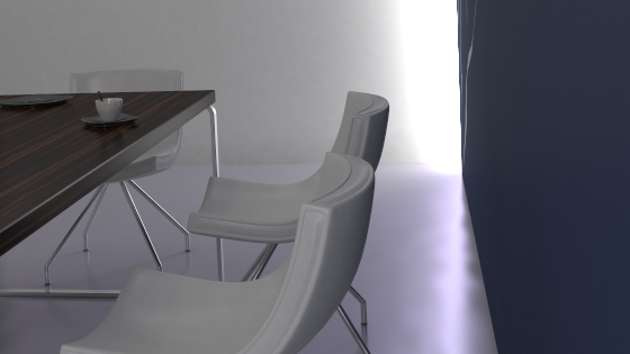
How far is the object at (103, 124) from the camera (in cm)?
300.9
